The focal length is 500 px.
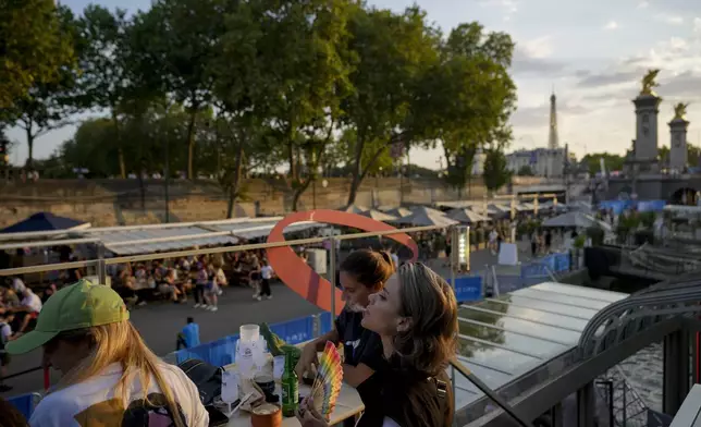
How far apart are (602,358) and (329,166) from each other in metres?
60.7

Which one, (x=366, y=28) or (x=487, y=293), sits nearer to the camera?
(x=487, y=293)

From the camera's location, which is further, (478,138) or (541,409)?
(478,138)

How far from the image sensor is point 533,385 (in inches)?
240

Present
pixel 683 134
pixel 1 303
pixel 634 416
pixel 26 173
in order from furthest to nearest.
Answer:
pixel 683 134 → pixel 26 173 → pixel 1 303 → pixel 634 416

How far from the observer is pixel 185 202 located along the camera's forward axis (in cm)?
3117

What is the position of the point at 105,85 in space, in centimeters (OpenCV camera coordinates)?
(-1542, -804, 3145)

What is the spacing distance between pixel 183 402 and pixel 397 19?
29.3m

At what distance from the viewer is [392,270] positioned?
11.7ft

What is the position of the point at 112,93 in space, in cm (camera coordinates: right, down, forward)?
(-1505, -761, 3169)

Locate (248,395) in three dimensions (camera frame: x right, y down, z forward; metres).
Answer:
(-0.57, 1.03, 2.83)

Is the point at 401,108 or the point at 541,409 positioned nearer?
the point at 541,409

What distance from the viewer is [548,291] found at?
1063 cm

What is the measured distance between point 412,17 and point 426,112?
5.62 m

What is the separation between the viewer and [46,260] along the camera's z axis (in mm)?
19828

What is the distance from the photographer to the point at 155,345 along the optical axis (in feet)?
39.7

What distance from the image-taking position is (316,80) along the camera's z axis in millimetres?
24062

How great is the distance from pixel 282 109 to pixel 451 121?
40.8 feet

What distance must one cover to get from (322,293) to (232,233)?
8483 millimetres

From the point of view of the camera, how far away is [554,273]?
66.9 feet

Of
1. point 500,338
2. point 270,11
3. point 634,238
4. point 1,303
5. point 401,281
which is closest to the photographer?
point 401,281

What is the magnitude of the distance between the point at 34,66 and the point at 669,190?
72.1 m

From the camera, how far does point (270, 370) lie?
3330 mm
